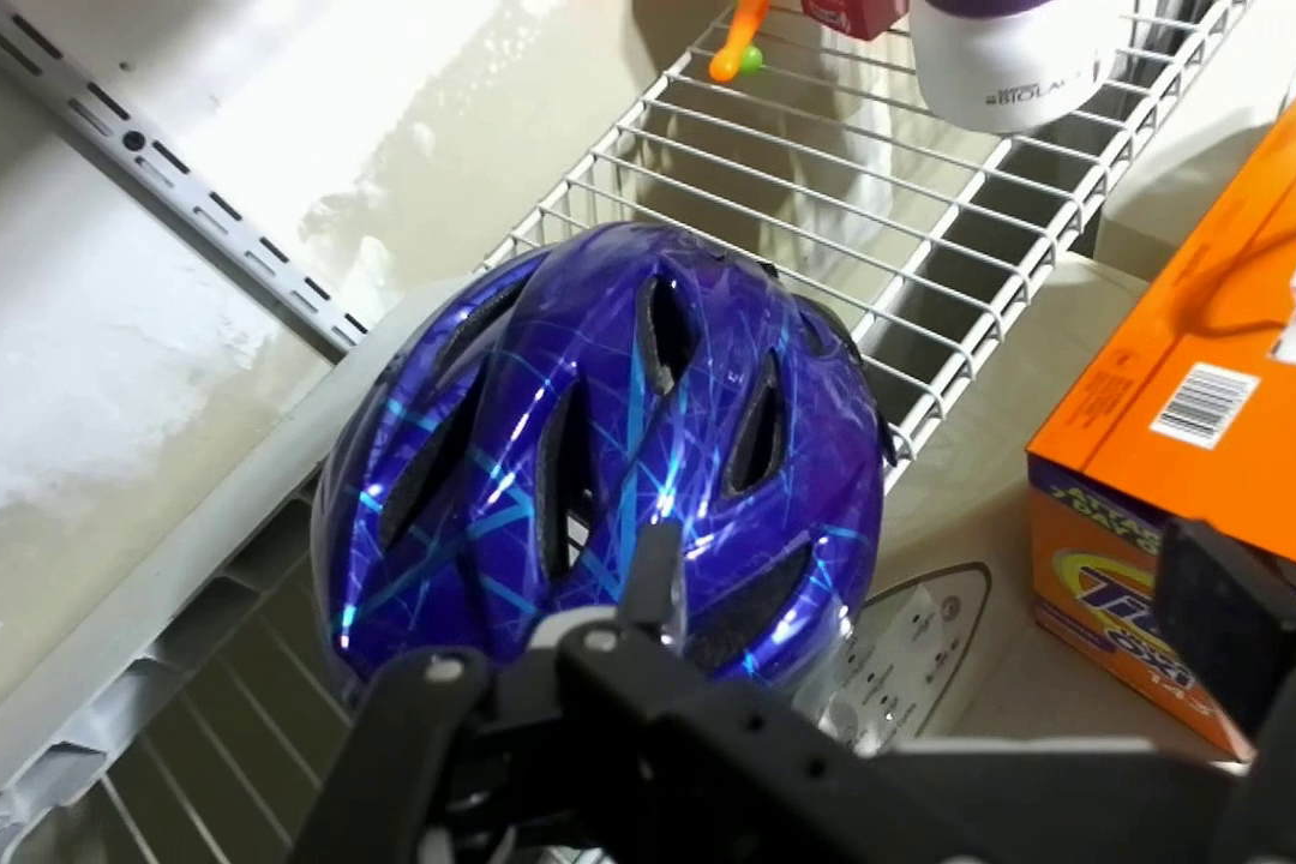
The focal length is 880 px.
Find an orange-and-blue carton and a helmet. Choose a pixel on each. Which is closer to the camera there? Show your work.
Orange-and-blue carton: at (1294, 325), depth ≈ 37.7 cm
Helmet: at (619, 407), depth ≈ 27.1 cm
Compare the depths: 27.1 < 37.7
Closer: helmet
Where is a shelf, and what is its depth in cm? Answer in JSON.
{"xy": [1041, 251], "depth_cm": 42.3}
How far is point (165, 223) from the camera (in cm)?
44.0
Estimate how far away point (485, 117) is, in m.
0.537
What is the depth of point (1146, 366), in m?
0.401
